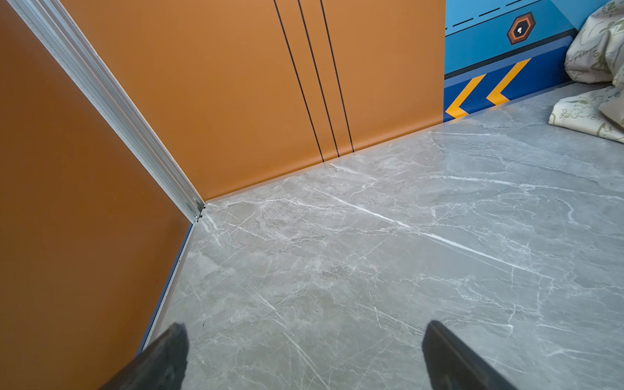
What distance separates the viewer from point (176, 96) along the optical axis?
47.4cm

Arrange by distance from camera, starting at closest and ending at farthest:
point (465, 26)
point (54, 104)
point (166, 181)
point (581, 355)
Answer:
point (581, 355), point (54, 104), point (465, 26), point (166, 181)

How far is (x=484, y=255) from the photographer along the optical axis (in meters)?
0.29

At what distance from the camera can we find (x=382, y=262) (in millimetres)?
326

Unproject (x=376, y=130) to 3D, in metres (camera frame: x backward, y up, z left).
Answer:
(-0.548, 0.135, -0.144)

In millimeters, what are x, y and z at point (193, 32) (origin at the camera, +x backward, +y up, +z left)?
(-417, 260, 204)

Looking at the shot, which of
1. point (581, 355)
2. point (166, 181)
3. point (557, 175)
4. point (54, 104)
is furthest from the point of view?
point (166, 181)

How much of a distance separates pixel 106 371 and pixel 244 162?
0.41 m

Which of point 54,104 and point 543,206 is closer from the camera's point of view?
point 543,206

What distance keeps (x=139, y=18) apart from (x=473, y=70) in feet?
2.01

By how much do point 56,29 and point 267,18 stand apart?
1.082ft

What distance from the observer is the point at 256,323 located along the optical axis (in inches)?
12.53

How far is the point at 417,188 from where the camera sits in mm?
402

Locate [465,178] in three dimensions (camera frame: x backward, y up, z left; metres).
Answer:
(-0.385, 0.024, -0.241)

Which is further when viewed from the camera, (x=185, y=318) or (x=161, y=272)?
(x=161, y=272)

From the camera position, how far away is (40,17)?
36.2cm

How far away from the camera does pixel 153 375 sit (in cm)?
7.2

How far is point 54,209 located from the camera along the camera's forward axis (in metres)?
0.33

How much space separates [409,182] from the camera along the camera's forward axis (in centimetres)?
41.7

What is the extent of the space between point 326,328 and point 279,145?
376mm

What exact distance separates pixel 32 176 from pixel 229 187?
333 mm

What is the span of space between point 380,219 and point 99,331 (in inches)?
17.35

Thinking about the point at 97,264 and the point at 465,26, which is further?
the point at 465,26
